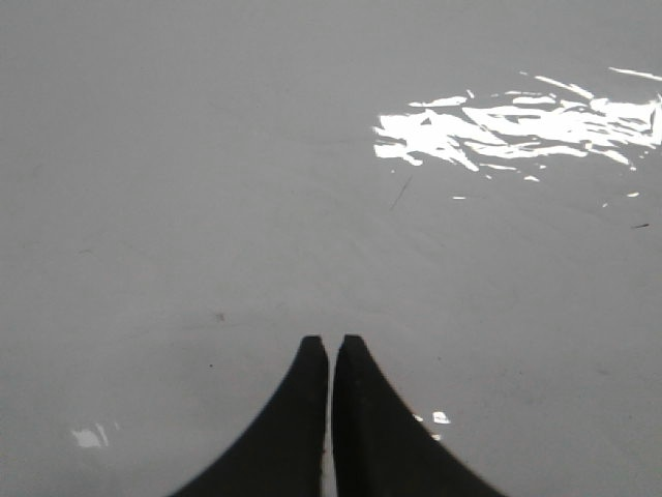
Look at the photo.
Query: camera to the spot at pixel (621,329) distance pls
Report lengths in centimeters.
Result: The spot at pixel (621,329) sits about 17.9 centimeters away.
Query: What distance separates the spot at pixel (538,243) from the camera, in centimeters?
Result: Roughly 19.0 centimeters.
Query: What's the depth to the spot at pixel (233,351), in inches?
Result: The camera is 7.4 inches from the spot at pixel (233,351).
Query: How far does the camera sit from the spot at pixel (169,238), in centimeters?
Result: Roughly 20.1 centimeters from the viewpoint.
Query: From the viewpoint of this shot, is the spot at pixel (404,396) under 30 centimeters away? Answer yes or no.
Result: yes
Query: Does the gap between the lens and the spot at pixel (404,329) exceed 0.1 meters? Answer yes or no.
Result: yes
